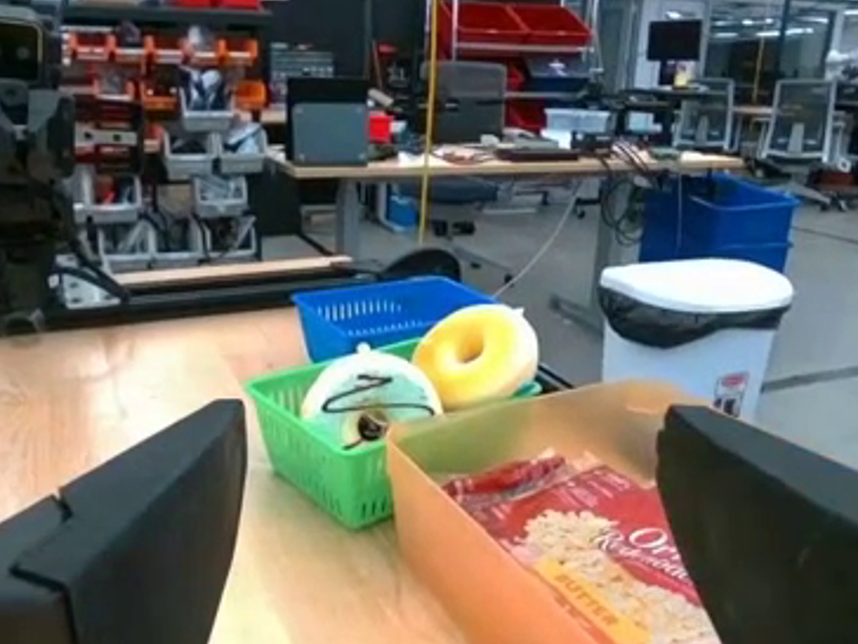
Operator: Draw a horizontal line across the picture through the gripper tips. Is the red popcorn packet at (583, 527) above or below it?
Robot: In the picture, the red popcorn packet at (583, 527) is below the gripper tips.
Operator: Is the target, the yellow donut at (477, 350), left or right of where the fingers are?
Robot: I'd say right.
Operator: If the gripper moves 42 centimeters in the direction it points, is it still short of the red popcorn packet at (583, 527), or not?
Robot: no
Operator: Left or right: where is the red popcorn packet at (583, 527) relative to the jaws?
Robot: I'm going with right.
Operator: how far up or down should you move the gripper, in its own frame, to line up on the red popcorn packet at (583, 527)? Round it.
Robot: It's 18 centimeters down in the gripper's frame.
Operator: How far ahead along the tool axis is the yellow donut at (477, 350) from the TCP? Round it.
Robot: 35 centimeters or so.
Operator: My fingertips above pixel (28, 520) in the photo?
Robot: Yes.
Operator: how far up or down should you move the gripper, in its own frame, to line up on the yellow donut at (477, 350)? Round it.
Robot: Shift 14 centimeters down.
